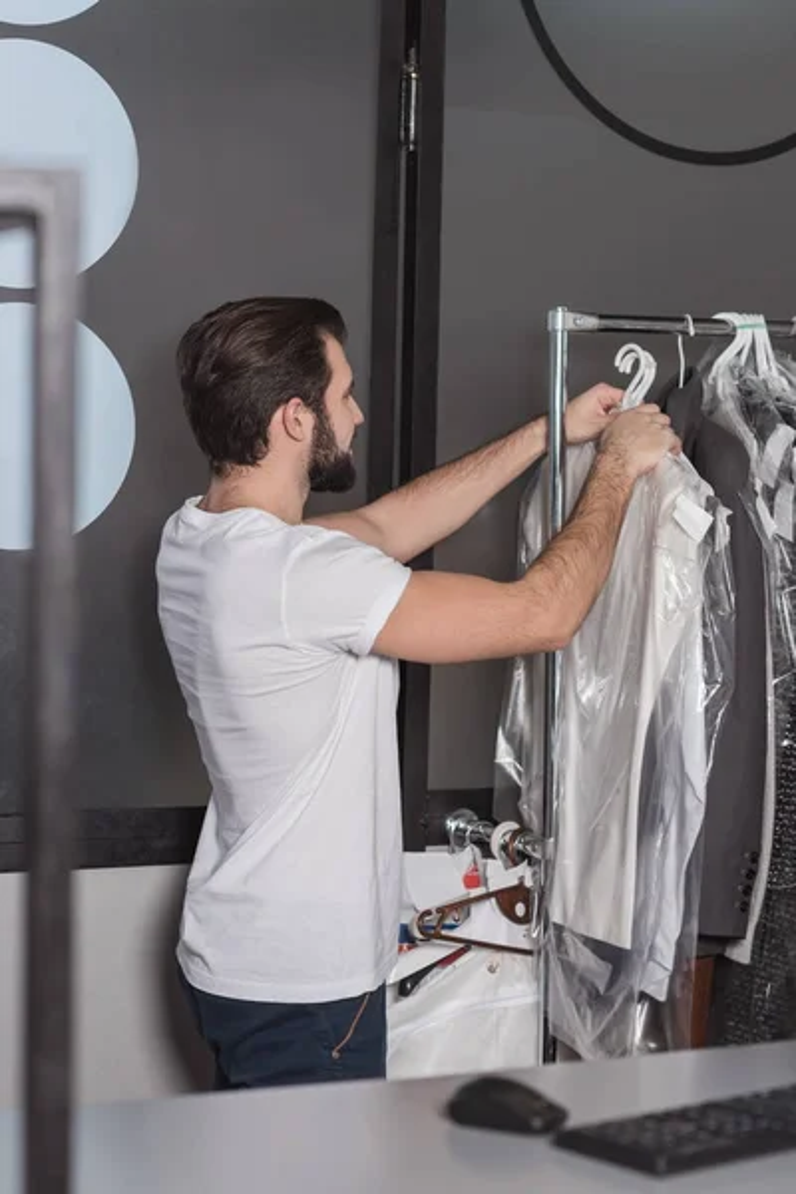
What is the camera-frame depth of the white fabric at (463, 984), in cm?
279.5
